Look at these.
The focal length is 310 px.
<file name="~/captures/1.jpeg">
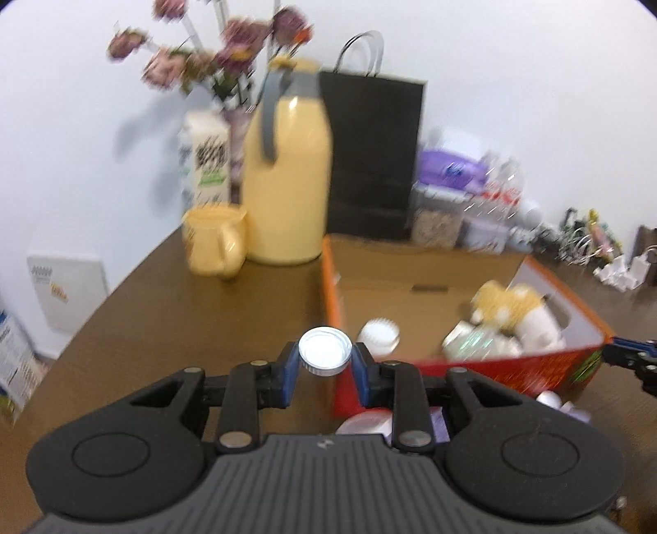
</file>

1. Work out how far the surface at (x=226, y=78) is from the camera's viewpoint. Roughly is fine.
45 cm
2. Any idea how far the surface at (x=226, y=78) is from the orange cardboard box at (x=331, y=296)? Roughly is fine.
45 cm
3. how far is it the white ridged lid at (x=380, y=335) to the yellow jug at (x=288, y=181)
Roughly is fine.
25 cm
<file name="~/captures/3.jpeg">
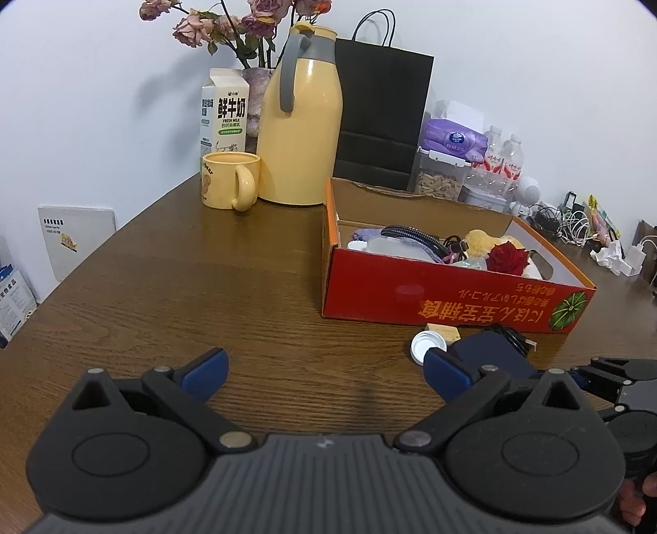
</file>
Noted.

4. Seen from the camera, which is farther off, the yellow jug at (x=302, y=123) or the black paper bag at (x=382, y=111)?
the black paper bag
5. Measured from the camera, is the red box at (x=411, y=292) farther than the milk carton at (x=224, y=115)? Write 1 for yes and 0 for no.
0
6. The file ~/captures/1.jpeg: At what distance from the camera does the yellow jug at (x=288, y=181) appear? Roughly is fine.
41 cm
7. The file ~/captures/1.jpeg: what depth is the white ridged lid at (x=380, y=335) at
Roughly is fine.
31 cm
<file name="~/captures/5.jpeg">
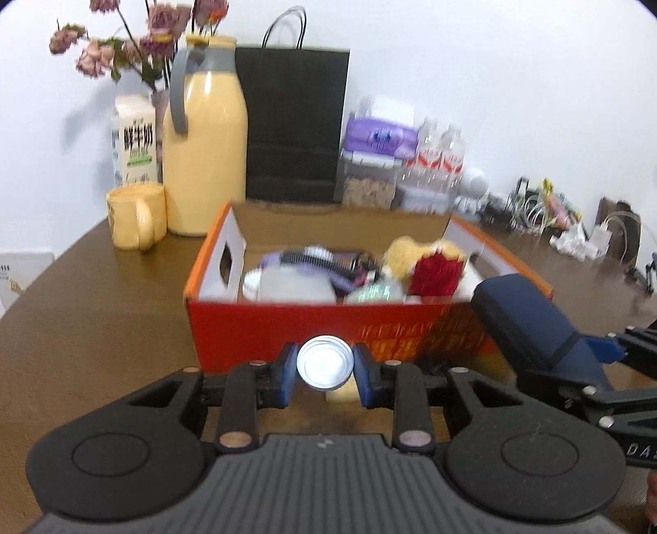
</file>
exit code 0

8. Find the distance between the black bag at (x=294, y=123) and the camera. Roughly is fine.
52 cm
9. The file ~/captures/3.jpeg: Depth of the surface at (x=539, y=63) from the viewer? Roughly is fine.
52 cm
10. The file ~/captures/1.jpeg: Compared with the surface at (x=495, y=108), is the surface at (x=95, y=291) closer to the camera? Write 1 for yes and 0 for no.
0
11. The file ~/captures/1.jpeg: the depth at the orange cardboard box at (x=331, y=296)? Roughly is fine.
26 cm
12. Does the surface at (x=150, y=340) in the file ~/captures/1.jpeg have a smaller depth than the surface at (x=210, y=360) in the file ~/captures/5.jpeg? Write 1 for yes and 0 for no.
0
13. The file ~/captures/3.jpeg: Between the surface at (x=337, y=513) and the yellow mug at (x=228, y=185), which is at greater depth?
the yellow mug at (x=228, y=185)
